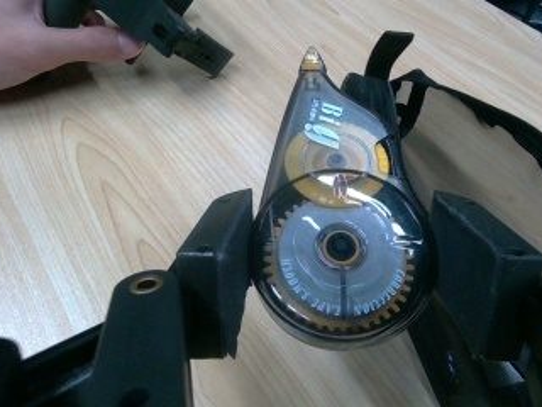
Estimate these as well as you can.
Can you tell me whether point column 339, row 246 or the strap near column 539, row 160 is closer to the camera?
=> point column 339, row 246
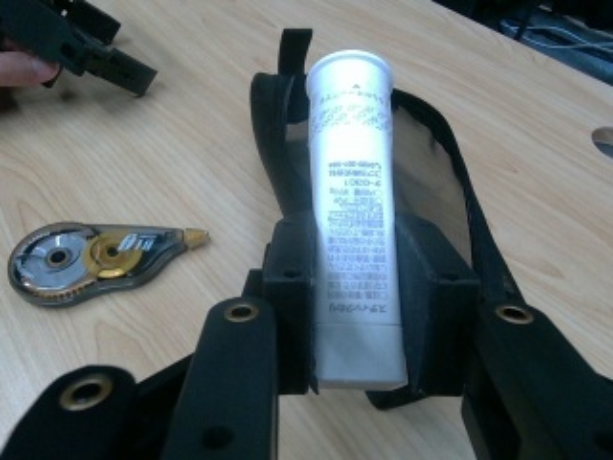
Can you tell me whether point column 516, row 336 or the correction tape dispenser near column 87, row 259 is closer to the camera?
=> point column 516, row 336
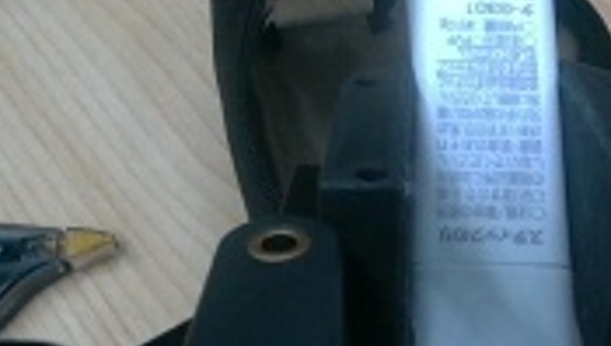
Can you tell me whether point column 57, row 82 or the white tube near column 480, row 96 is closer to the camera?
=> the white tube near column 480, row 96
